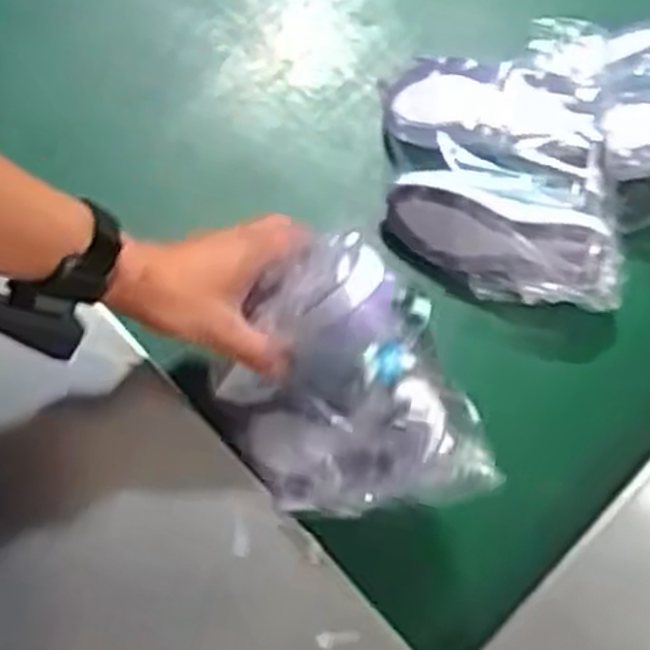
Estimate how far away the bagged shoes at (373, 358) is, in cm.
66.7
